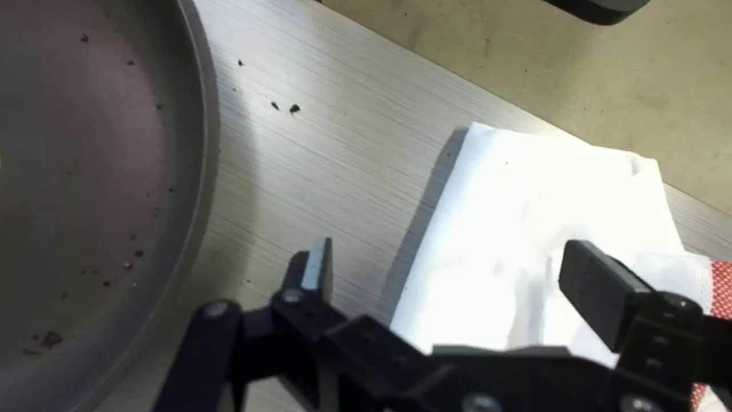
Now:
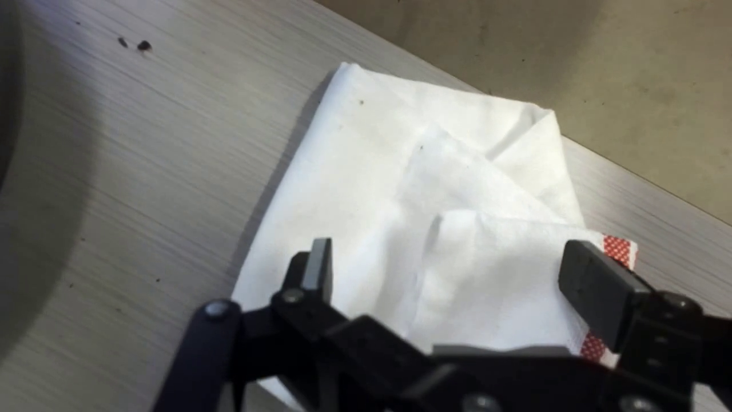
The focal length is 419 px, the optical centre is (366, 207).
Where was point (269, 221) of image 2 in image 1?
[416, 262]
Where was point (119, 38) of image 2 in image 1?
[271, 102]
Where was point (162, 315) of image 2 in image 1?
hidden
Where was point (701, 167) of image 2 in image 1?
[695, 170]
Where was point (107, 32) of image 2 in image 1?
[261, 97]
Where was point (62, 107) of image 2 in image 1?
[224, 164]
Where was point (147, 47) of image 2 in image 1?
[297, 109]
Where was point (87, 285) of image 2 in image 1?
hidden
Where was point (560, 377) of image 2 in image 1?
on the gripper
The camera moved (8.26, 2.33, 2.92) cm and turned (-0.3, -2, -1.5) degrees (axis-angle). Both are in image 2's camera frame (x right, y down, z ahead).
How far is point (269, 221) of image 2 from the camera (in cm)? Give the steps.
Same point in image 1: (416, 262)
Lens distortion: small
Without the rotation = (416, 262) rotated by (0.3, 2, 1.5) degrees = (429, 262)
Parallax in x = 429 - 269 = 160 px
Pixels from centre = 429 - 366 = 63 px
Depth = (focal length * move right - pixels from centre * move ahead) / parallax = (419 * 8.26 - 63 * 2.92) / 160 = (3460.94 - 183.96) / 160 = 3276.98 / 160 = 20.5 cm
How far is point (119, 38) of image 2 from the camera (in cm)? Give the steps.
Same point in image 1: (271, 102)
Lens distortion: small
Without the rotation = (271, 102) rotated by (0.3, 2, 1.5) degrees = (289, 98)
Parallax in x = 289 - 119 = 170 px
Pixels from centre = 289 - 366 = -77 px
Depth = (focal length * move right - pixels from centre * move ahead) / parallax = (419 * 8.26 - (-77) * 2.92) / 170 = (3460.94 - (-224.84)) / 170 = 3685.78 / 170 = 21.7 cm
